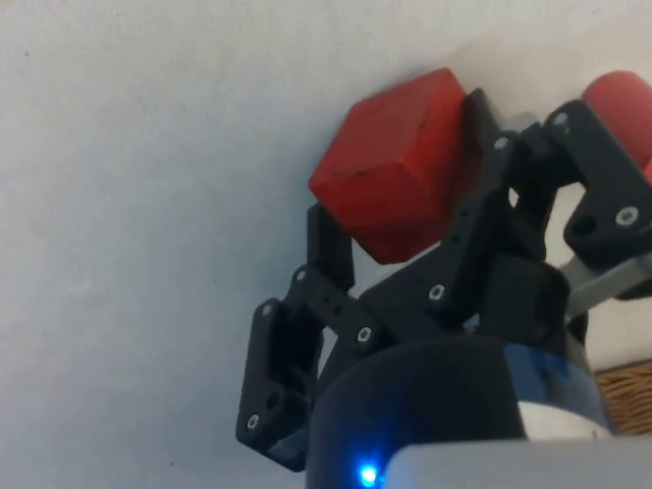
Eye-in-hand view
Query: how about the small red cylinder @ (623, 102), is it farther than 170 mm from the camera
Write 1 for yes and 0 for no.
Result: 1
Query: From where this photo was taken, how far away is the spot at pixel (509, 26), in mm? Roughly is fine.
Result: 241
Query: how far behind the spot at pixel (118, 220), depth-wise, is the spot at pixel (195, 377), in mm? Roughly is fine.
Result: 66
